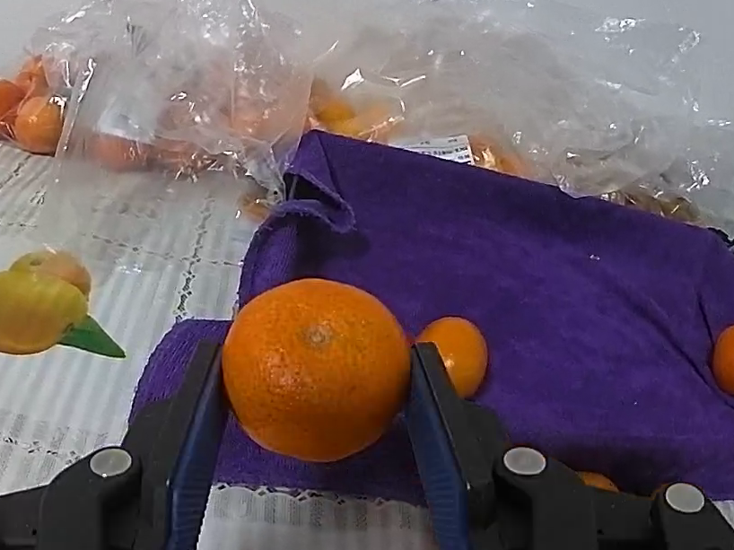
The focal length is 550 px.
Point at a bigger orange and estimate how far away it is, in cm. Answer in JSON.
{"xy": [316, 357], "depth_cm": 10.4}
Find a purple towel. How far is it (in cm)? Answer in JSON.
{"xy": [600, 309], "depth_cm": 29.5}
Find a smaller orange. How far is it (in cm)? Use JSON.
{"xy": [460, 345], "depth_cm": 20.9}
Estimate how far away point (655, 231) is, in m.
0.342
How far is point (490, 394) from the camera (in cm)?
22.4
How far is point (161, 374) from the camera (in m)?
0.170
